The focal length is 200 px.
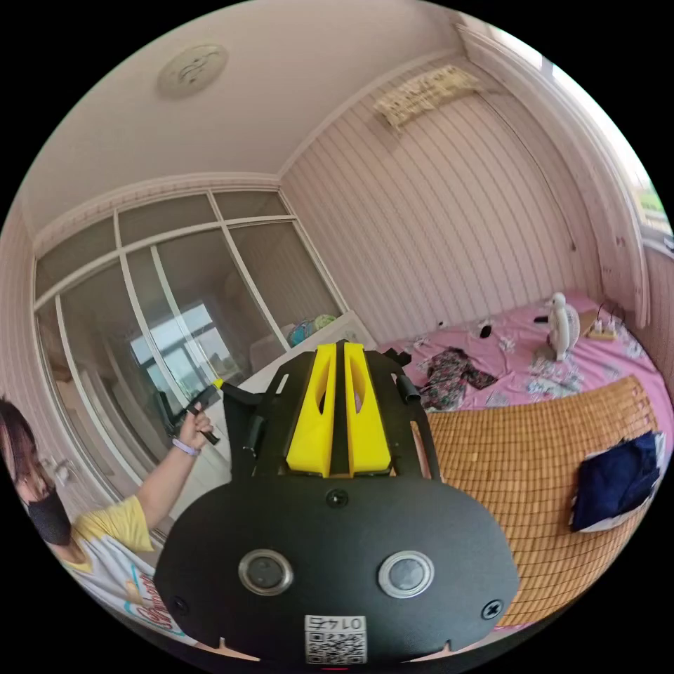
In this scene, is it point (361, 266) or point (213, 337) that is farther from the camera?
point (361, 266)

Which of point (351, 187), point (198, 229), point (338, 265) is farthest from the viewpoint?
point (338, 265)

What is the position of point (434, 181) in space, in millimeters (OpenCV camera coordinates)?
(757, -1274, 1124)

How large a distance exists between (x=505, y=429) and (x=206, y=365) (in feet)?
5.586

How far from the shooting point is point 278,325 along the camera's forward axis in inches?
67.46

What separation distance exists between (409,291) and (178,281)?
6.485 ft

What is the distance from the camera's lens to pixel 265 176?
174.2cm

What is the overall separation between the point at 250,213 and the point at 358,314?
1.617 metres

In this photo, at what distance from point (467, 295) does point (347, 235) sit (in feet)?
4.123

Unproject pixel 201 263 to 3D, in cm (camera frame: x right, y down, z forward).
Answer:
(-114.8, -66.9, 134.2)

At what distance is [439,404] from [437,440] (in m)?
0.222

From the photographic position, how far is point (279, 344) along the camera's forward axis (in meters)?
1.582

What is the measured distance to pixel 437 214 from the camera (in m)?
1.253

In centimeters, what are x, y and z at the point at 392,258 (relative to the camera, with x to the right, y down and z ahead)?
(49.2, -77.9, 166.1)

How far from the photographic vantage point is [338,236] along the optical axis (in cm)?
186.3

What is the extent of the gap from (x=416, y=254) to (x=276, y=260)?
4.466 ft

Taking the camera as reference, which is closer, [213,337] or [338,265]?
[213,337]

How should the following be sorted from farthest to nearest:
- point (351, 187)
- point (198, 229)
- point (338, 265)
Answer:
point (338, 265) > point (351, 187) > point (198, 229)

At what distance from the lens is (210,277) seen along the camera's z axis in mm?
1379

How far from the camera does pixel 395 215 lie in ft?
4.758

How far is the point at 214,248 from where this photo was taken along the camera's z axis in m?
1.428

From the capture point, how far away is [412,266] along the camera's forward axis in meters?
1.592

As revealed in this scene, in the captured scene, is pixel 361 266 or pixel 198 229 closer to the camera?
pixel 198 229
